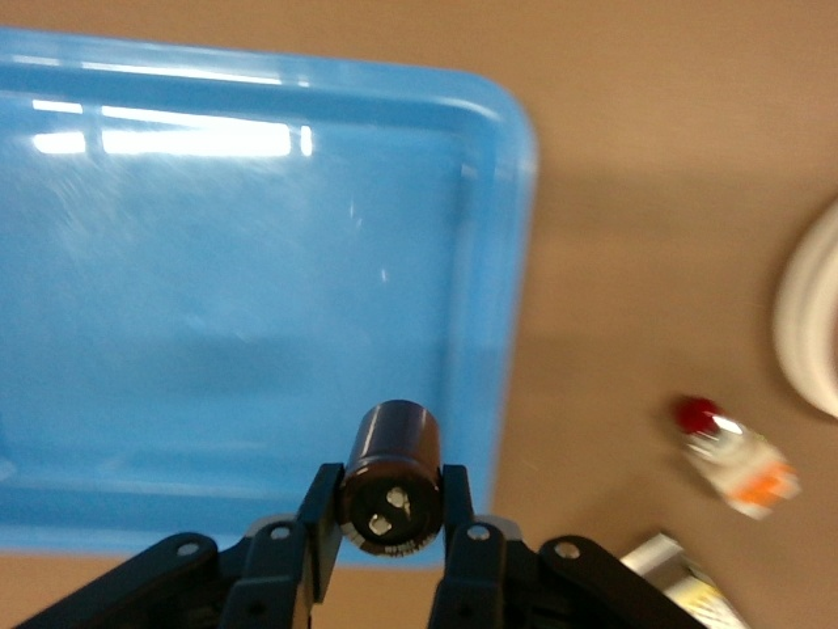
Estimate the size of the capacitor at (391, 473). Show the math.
True size ≈ 5.0 cm
Edge pixels: (391, 401), (391, 556)
Size in the image = 556 − 401 = 155 px
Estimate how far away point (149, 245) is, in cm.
26.2
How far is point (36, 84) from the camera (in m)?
0.234
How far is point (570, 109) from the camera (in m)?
0.254
